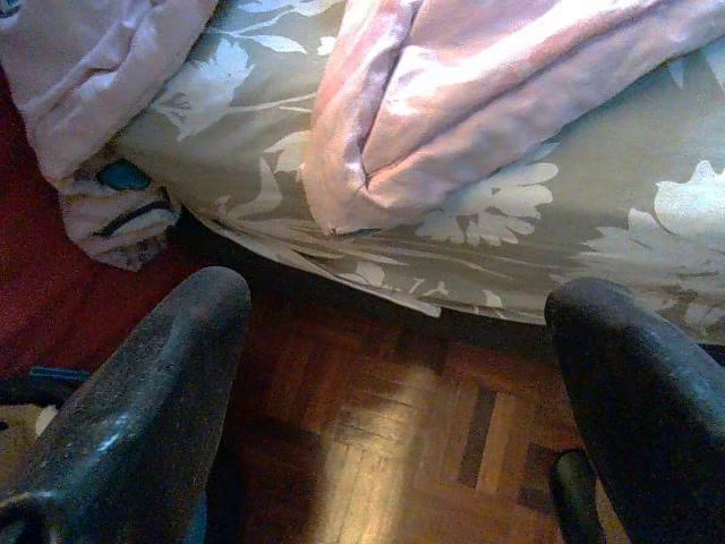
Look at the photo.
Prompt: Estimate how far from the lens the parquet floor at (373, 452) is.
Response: 24.7 inches

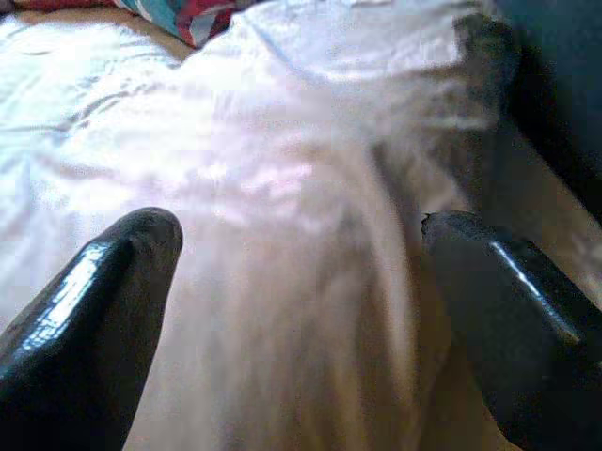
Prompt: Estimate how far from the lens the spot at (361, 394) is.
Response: 6.1 inches

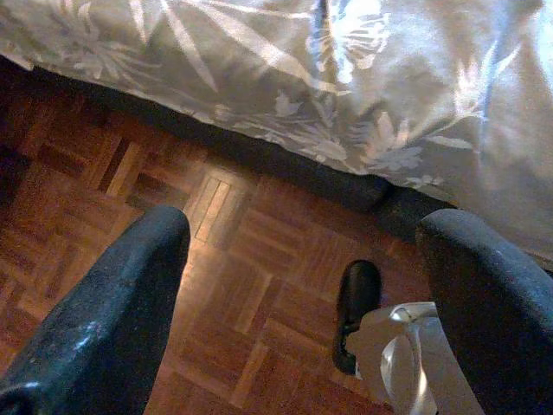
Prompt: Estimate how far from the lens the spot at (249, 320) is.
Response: 26.8 inches

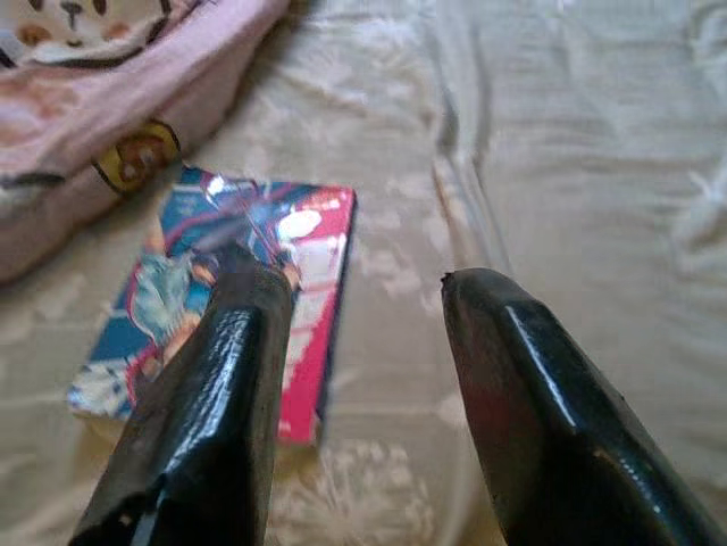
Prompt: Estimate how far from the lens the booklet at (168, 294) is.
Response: 12.6 inches

